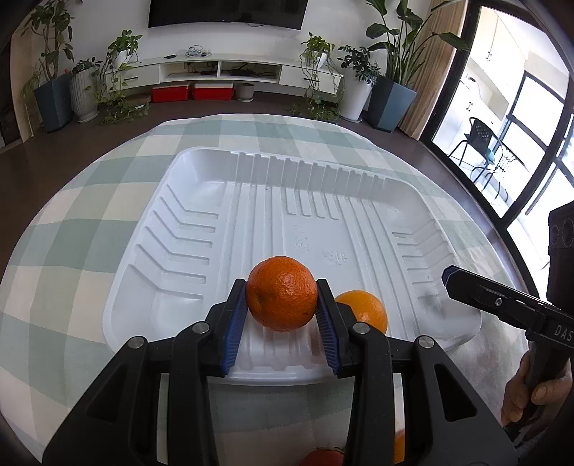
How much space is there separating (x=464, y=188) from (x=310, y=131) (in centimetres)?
233.5

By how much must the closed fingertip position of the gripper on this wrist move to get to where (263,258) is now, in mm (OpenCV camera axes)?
(-13, -13, 39)

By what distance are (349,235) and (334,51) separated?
2.096 m

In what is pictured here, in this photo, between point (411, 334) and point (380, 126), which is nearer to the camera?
point (411, 334)

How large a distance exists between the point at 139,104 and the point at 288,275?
207.5 centimetres

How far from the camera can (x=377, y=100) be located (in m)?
1.752

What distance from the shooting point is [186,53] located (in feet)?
4.280

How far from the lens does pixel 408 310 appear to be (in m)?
0.157

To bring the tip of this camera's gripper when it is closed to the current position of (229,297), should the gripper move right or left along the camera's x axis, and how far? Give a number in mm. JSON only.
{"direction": "left", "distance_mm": 25}

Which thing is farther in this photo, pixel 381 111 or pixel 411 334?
pixel 381 111

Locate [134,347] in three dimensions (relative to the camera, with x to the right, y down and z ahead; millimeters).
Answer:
(-55, 44, 62)

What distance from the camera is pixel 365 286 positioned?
16.7 centimetres

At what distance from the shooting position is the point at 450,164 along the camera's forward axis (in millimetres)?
1892

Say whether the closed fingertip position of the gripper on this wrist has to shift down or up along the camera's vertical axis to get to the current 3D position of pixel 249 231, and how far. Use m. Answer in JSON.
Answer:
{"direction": "up", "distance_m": 0.034}

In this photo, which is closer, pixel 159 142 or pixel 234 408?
pixel 234 408

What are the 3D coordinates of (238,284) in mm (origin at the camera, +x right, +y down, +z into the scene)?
(-22, 29, 115)

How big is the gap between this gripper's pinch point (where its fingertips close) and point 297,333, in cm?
3.5

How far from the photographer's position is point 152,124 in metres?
1.250

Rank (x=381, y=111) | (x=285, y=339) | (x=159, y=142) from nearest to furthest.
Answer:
(x=285, y=339) → (x=159, y=142) → (x=381, y=111)

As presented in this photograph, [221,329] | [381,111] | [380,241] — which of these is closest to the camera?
[221,329]

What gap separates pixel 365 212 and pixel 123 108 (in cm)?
194.6

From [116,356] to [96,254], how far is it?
123 millimetres

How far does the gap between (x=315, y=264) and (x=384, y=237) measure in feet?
0.290

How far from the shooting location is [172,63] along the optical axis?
1.342 metres

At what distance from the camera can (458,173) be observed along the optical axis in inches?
71.48

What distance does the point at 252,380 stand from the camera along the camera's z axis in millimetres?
86

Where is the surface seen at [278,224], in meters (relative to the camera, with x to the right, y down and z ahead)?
(-0.001, -0.005, 0.196)
